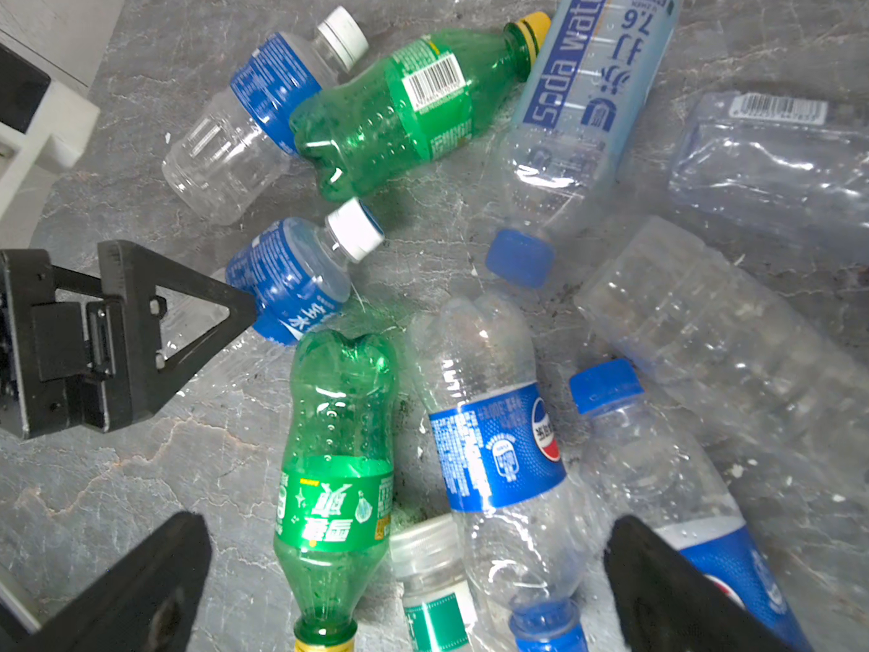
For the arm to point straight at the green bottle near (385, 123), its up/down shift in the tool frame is 2.5 inches up.
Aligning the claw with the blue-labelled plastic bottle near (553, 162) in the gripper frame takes 2.8 inches right and 2.0 inches up.
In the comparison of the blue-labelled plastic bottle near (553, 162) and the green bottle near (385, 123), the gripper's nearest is the blue-labelled plastic bottle.
